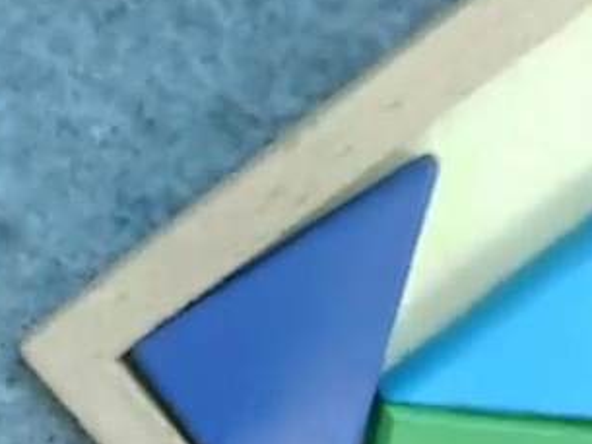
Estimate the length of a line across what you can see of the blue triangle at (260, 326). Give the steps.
Physical span ≈ 2.7 cm
Edge pixels: (190, 308), (383, 359)
Span in the image = √((383 - 190)² + (359 - 308)²) = 200 px
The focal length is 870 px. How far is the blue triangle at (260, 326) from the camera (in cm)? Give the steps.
Distance = focal length · physical span / span in the image = 870 · 2.7 / 200 = 11.7 cm
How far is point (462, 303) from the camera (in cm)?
12.2
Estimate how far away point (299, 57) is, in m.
0.115
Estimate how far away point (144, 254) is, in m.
0.117
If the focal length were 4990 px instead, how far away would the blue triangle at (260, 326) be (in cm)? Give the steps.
Distance = focal length · physical span / span in the image = 4990 · 2.7 / 200 = 67.4 cm
